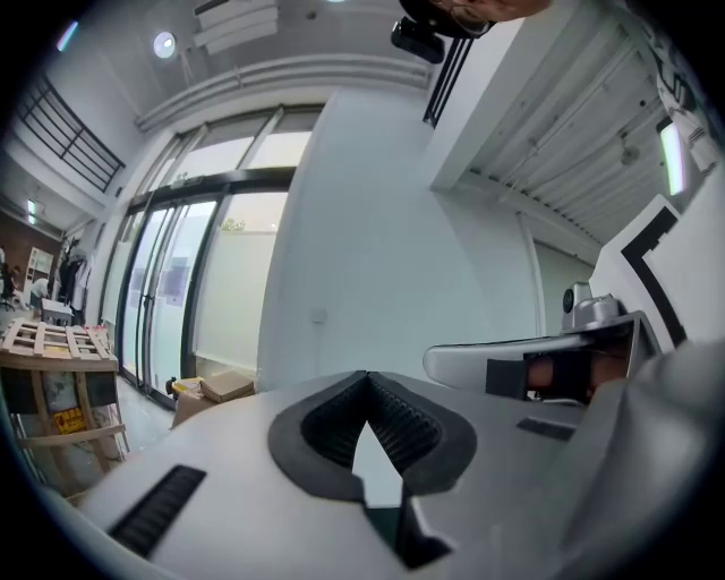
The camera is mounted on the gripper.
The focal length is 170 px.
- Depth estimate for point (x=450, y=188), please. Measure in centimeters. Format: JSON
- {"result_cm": 128.4}
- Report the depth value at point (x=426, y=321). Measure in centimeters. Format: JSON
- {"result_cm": 107.3}
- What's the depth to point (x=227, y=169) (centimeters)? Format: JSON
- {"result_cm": 156.3}
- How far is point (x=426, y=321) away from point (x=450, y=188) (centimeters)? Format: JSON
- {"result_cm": 116.4}
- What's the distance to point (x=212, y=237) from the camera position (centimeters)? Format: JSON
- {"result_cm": 134.6}
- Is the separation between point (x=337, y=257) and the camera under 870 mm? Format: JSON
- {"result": false}
